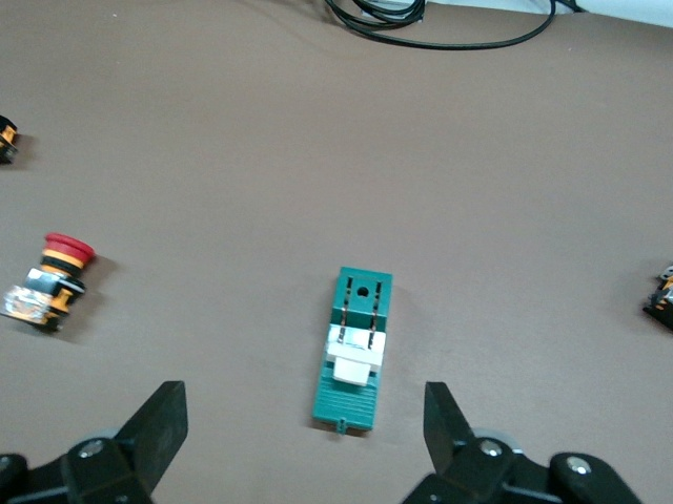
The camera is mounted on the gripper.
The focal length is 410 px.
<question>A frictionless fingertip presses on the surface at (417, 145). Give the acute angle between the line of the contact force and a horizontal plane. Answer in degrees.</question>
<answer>90</answer>
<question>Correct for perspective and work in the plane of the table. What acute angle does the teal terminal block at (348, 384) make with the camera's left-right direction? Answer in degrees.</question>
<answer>79</answer>
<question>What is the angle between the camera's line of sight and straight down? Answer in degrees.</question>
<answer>27</answer>
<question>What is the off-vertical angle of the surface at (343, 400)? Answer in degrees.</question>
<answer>88</answer>
